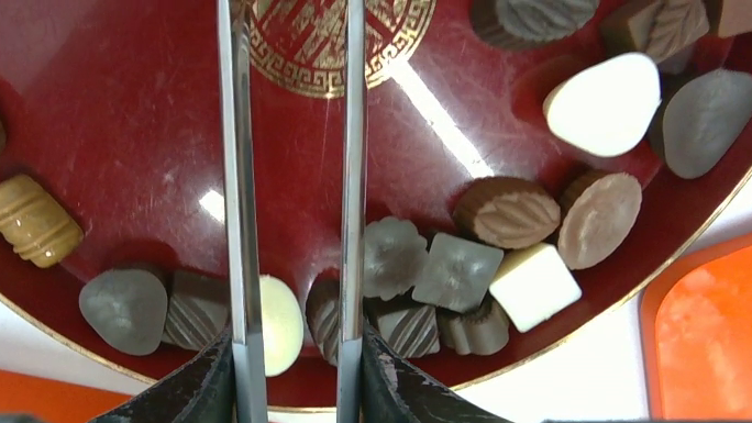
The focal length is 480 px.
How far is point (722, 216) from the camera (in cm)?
19.0
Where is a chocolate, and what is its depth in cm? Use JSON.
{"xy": [600, 200], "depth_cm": 16.4}
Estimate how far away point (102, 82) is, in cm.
15.9
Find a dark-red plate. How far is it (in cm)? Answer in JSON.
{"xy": [92, 70], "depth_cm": 15.7}
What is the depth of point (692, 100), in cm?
15.1
